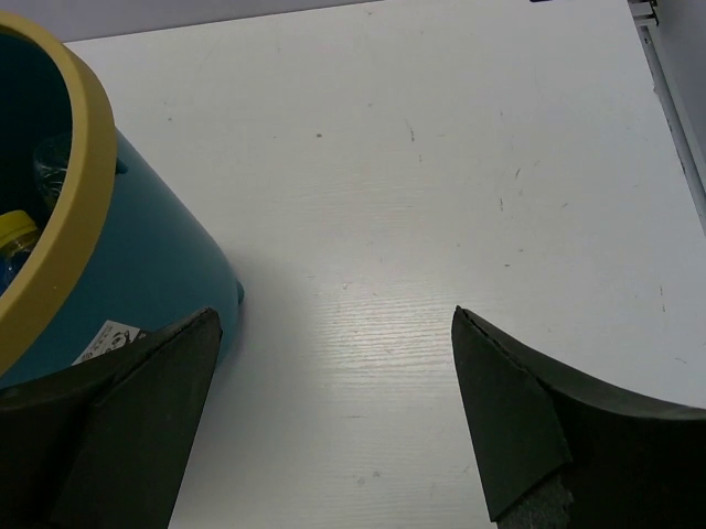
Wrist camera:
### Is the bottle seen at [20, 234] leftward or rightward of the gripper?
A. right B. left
B. left

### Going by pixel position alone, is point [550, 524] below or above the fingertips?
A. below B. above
A. below

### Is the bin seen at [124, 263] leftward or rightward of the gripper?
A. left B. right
A. left

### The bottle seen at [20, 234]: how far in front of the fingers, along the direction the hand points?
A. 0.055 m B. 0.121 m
B. 0.121 m

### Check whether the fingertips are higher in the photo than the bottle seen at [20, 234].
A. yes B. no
B. no

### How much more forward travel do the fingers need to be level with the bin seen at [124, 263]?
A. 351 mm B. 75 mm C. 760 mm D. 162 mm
B. 75 mm

